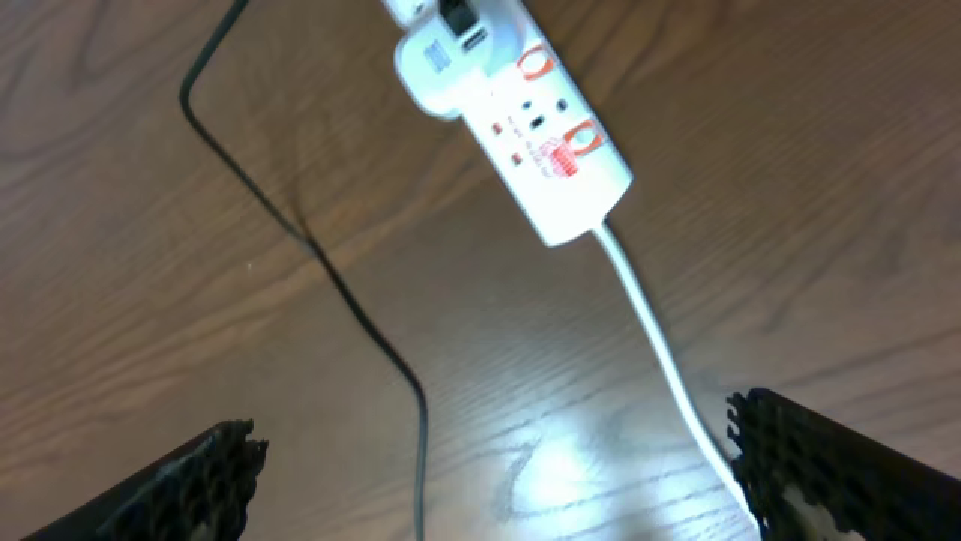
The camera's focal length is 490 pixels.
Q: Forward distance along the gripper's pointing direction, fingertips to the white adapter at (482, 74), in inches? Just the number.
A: 8.6
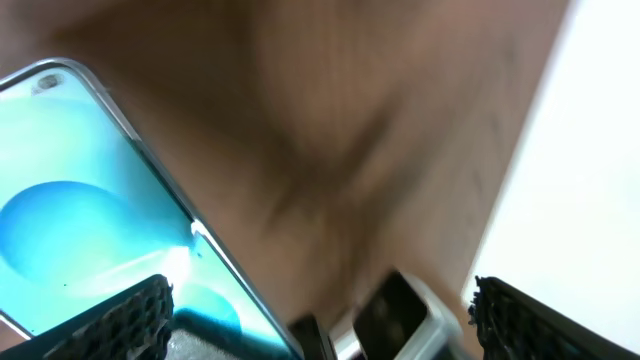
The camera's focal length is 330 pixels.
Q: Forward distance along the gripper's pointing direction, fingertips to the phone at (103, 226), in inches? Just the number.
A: 0.8
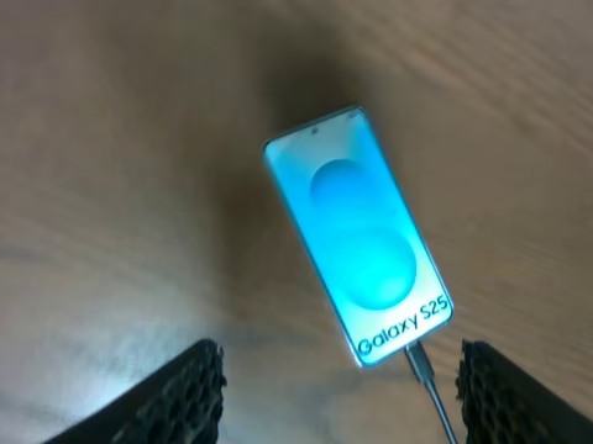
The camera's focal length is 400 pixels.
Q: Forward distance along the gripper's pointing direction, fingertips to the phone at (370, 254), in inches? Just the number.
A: 5.3
